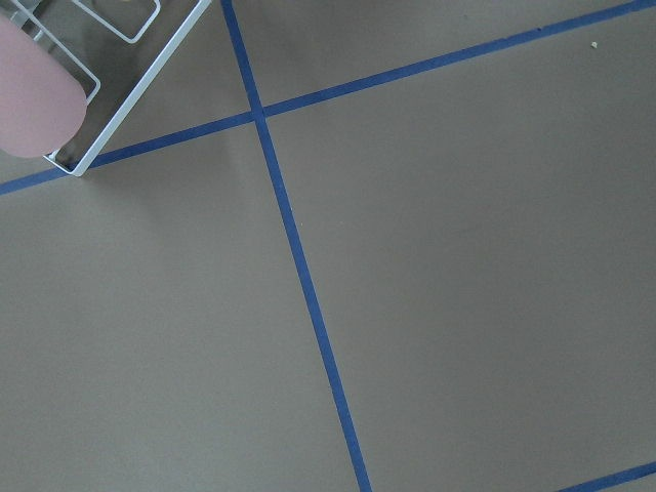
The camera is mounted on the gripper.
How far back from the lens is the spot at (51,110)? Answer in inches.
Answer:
Roughly 13.6 in from the viewpoint.
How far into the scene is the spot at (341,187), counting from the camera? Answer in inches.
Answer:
Around 16.9 in.
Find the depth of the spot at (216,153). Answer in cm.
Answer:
About 42.9 cm from the camera.
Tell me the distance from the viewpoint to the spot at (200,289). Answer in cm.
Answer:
Estimated at 42.6 cm.
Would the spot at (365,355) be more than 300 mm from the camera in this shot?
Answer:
yes
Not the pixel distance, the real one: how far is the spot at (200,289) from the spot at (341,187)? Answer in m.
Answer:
Roughly 0.156 m.
